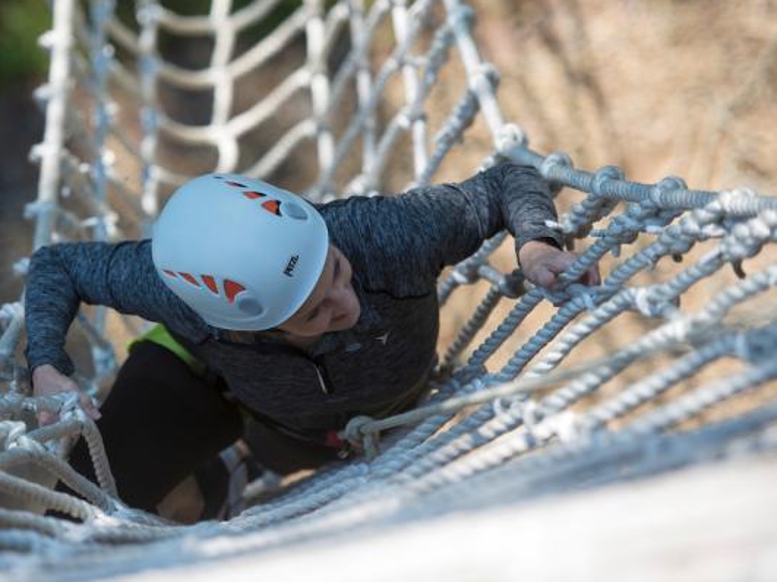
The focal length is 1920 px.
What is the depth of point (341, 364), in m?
2.980
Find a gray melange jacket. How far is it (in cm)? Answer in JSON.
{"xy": [338, 357], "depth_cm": 296.7}
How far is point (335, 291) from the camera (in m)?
2.840
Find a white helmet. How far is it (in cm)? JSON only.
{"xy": [239, 250], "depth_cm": 277.0}
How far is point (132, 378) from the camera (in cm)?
326.9
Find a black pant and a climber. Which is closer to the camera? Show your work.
Black pant: at (179, 429), depth ≈ 325.1 cm
Climber: at (271, 318), depth ≈ 281.6 cm
Compare the depths: 281.6 < 325.1
Closer to the camera: climber
